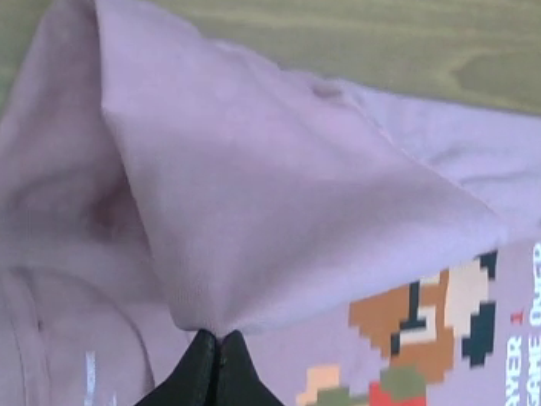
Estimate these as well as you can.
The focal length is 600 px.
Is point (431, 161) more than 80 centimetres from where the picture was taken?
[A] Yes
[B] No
B
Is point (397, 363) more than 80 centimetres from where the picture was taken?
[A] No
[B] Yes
A
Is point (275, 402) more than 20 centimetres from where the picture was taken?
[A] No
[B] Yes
A
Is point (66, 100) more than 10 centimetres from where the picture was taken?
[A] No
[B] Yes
B
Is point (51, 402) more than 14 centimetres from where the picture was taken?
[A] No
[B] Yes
B
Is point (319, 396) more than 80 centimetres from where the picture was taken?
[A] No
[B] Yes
A
